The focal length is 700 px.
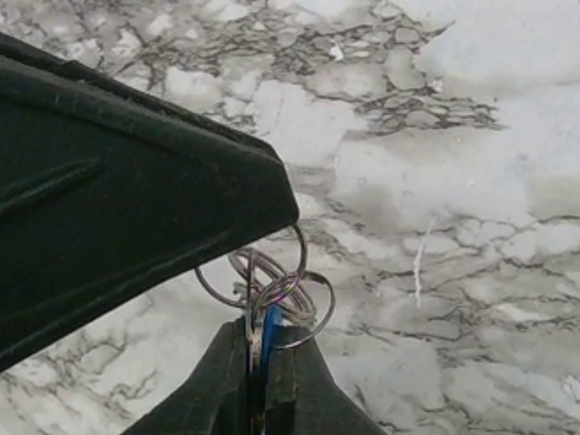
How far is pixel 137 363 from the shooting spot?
1.175 feet

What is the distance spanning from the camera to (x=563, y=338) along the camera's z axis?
11.08 inches

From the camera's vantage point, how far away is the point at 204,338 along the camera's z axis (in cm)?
34.6

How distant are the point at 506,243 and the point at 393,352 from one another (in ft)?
0.225

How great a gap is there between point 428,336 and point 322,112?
0.122m

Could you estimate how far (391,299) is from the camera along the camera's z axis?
1.026 feet

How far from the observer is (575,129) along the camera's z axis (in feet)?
0.977

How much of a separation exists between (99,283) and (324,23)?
10.43 inches

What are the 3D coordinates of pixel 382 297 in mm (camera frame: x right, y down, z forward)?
(42, 37, 315)

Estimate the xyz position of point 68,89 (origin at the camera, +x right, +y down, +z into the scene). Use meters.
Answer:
(-0.035, -0.020, 0.112)

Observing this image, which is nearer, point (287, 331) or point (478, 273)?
point (287, 331)

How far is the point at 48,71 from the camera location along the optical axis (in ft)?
0.393

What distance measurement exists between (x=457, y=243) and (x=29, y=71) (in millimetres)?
230

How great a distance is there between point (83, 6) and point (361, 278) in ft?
0.808

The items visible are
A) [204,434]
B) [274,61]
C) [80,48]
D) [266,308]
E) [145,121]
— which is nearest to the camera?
[204,434]

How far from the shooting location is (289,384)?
104 mm

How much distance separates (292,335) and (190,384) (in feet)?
0.105

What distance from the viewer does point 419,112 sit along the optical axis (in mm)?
328

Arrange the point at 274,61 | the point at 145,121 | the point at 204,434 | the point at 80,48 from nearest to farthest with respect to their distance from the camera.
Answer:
the point at 204,434
the point at 145,121
the point at 274,61
the point at 80,48

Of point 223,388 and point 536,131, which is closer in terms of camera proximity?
point 223,388

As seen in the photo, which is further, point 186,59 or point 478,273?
point 186,59

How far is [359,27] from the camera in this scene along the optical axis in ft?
1.148

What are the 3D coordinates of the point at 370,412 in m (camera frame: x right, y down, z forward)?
(0.036, 0.087, 0.305)
